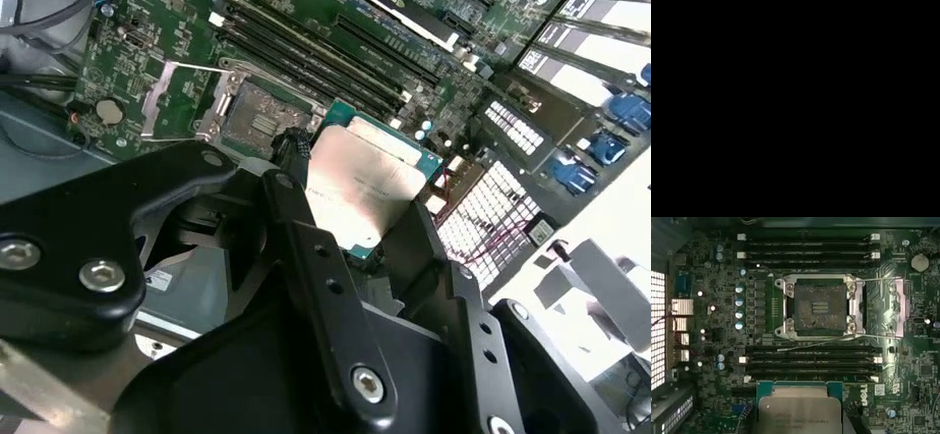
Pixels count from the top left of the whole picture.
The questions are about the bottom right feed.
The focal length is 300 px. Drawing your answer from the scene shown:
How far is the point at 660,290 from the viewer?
11.23 inches

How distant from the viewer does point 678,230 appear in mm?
259

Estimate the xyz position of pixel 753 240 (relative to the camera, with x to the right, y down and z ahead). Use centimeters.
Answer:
(-4.8, -9.8, 33.1)

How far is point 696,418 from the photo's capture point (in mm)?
324

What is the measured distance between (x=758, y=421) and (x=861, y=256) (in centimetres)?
23.8

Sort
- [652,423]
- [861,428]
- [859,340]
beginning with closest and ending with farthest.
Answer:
1. [861,428]
2. [652,423]
3. [859,340]

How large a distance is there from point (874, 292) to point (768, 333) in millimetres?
131

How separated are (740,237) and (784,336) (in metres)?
0.121

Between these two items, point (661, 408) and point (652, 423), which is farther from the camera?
point (661, 408)

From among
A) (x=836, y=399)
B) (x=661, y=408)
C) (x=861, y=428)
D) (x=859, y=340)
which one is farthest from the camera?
(x=859, y=340)

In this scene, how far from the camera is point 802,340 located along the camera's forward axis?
1.123ft

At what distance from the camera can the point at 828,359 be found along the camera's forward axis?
34.3 centimetres

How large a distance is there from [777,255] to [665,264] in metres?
0.121

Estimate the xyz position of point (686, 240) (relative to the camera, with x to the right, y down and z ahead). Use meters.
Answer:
(-0.108, -0.085, 0.283)

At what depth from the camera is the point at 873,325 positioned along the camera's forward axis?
345 millimetres

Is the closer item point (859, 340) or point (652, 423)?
point (652, 423)

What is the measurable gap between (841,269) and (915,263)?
83 millimetres

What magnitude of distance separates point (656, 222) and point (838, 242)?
0.645ft

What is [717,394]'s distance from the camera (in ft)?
1.130

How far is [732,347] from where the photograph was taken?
1.118 ft

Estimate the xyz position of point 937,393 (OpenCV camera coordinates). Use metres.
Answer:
(0.163, 0.078, 0.354)

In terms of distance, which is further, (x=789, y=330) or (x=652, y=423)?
(x=789, y=330)

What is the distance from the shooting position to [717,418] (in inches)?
13.17
